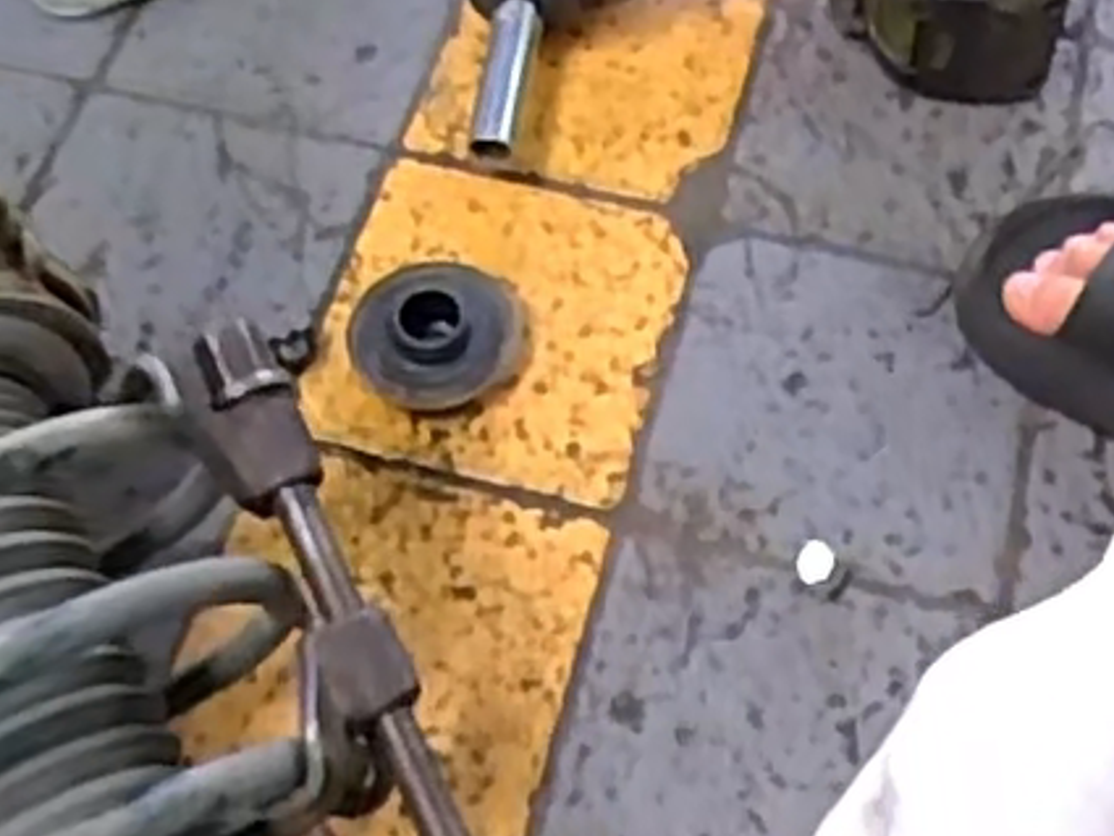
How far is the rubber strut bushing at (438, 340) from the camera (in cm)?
69.0
